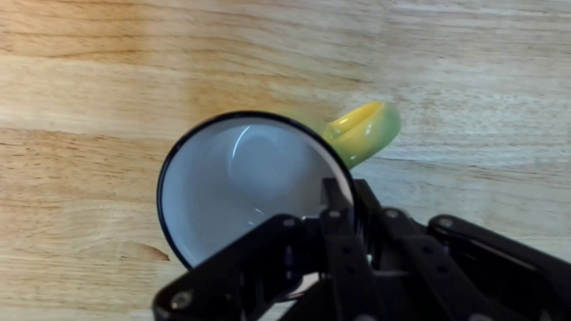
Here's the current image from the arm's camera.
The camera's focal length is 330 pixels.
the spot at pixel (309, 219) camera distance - 133 millimetres.
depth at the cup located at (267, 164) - 211 millimetres.
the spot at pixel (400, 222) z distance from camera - 122 millimetres.
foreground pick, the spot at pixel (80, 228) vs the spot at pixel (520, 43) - The spot at pixel (520, 43).
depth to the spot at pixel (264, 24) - 209 millimetres.
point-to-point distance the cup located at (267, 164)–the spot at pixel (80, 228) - 166 millimetres.
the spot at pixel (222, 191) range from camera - 207 millimetres.
